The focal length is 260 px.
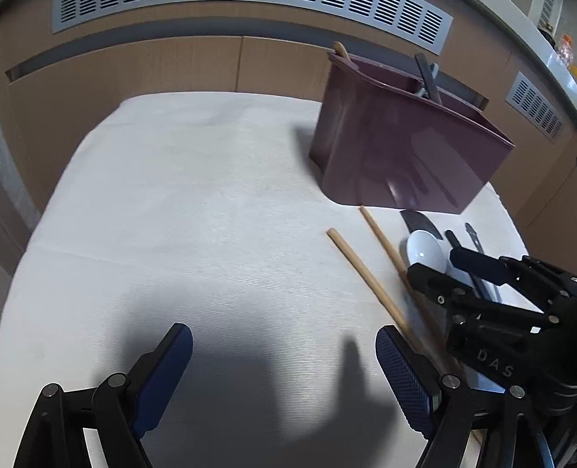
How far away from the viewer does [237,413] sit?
0.102 metres

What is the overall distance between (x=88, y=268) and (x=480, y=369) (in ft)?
0.741

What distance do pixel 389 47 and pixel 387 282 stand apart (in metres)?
0.341

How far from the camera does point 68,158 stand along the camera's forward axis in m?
0.349

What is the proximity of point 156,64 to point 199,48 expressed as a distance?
65mm

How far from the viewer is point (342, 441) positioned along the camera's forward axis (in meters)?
0.100

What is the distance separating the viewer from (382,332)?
10.7 centimetres

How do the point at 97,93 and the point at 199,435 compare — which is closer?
the point at 199,435

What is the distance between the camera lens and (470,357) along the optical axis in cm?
8.8

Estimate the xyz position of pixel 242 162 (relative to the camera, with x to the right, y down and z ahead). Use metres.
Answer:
(-0.040, -0.063, 0.221)

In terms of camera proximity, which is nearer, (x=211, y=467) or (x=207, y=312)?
(x=211, y=467)

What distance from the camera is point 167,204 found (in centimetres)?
17.6

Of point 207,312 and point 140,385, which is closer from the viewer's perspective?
point 140,385

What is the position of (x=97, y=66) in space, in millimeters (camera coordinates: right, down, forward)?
(-278, -258, 248)

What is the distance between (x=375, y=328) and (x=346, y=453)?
7.7cm

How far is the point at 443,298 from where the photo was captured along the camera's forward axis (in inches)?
5.22

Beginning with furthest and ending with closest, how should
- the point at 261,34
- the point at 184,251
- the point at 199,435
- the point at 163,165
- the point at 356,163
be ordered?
1. the point at 261,34
2. the point at 163,165
3. the point at 356,163
4. the point at 184,251
5. the point at 199,435

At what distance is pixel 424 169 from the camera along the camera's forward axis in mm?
188

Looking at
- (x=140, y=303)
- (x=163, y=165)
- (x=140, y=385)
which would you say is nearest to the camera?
(x=140, y=385)

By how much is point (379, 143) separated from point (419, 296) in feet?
0.364

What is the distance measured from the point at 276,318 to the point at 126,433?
103mm

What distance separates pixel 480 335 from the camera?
8.5 cm

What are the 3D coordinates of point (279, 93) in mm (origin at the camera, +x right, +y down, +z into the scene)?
(-13, -210, 348)
